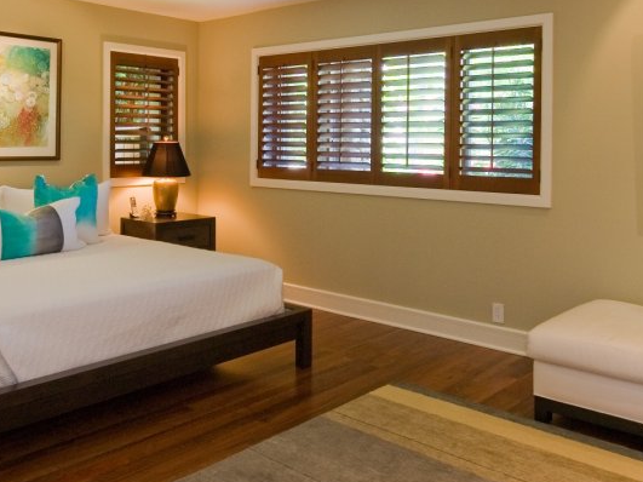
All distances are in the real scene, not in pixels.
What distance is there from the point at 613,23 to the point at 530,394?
84.9 inches

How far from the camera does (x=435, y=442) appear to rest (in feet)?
10.5

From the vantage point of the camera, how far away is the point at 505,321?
4607mm

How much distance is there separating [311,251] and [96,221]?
174 centimetres

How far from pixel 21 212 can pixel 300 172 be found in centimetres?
215

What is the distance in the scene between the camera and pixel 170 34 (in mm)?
5997

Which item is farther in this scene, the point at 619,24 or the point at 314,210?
the point at 314,210

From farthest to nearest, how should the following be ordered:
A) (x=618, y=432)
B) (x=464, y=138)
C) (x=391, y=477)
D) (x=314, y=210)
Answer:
(x=314, y=210), (x=464, y=138), (x=618, y=432), (x=391, y=477)

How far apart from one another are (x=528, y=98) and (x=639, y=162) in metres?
0.79

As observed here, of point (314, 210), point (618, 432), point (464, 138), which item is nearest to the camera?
point (618, 432)

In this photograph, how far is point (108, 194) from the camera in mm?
5020

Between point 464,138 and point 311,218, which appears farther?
point 311,218

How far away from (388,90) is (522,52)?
1.07m

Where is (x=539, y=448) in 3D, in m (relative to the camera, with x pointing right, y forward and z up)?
(0.95, 3.14, -0.88)

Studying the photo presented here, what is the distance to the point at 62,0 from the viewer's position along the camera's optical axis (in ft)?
17.0

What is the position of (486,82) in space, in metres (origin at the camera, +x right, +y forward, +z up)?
(1.10, 4.48, 1.07)

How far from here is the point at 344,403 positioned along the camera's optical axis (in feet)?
12.1

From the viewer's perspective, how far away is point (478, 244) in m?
4.66

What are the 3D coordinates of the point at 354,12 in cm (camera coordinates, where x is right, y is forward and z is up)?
(25, 511, 178)

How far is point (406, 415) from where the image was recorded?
11.4ft

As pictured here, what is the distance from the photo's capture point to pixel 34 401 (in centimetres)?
297

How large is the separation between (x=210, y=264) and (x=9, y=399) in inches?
55.0

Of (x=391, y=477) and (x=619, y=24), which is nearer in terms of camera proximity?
(x=391, y=477)
